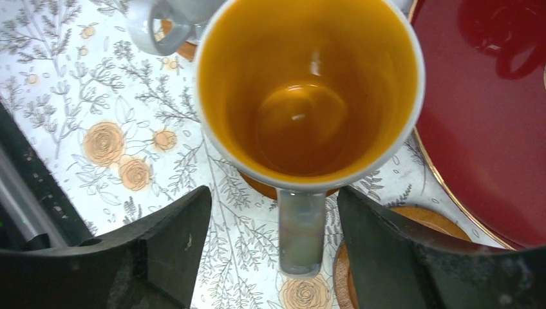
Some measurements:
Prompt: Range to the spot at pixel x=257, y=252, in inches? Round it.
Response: Along the camera's viewing axis, the spot at pixel x=257, y=252 is 9 inches out.

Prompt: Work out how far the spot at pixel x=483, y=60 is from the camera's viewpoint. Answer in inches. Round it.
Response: The spot at pixel x=483, y=60 has a depth from the camera of 9 inches.

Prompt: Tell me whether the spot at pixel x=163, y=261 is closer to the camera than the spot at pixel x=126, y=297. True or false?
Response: False.

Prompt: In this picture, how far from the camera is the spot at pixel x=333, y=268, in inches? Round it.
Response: Judging by eye, the spot at pixel x=333, y=268 is 9 inches from the camera.

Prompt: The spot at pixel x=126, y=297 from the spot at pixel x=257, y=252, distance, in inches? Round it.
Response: Measured in 3D, the distance from the spot at pixel x=126, y=297 to the spot at pixel x=257, y=252 is 6 inches.

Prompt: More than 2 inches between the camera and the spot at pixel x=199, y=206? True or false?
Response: True.

